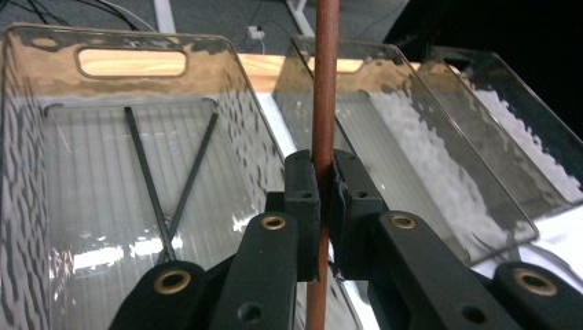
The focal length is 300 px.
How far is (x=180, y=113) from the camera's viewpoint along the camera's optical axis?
296 mm

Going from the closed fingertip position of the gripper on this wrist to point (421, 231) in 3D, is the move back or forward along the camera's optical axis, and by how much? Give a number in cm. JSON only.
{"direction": "back", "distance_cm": 4.4}

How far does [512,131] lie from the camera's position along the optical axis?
47.7cm

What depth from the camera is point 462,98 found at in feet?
1.285

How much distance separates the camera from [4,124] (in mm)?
162

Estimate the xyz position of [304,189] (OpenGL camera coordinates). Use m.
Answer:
(0.004, -0.007, -0.084)

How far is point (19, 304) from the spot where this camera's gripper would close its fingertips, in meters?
0.154

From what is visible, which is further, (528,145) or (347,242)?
(528,145)

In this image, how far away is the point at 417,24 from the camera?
4.520 feet

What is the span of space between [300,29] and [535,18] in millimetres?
1034

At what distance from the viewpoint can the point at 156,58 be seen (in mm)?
260

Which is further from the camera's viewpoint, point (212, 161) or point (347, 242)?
point (212, 161)

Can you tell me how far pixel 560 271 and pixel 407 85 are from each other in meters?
0.290

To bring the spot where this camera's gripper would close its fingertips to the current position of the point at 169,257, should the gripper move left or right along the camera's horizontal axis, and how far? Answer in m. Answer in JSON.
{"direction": "left", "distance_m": 0.098}

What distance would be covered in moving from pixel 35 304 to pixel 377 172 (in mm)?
309

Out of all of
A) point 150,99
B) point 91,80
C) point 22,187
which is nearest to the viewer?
point 22,187

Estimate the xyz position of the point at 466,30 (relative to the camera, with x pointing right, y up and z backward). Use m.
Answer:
(0.755, 0.582, -1.277)

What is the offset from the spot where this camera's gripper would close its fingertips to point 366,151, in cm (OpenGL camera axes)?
(8.0, 2.4, -24.4)

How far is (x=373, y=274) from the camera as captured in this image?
7.9cm

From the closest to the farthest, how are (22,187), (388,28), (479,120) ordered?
1. (22,187)
2. (479,120)
3. (388,28)

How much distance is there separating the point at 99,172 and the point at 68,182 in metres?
0.022

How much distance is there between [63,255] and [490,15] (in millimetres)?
1537

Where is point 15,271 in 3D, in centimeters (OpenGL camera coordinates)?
(-13.2, -5.1, -14.2)

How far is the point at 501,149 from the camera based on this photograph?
1.169 ft

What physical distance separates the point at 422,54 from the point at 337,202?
1580 mm

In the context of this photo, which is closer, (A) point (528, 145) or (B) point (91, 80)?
(B) point (91, 80)

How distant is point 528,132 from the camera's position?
1.498 ft
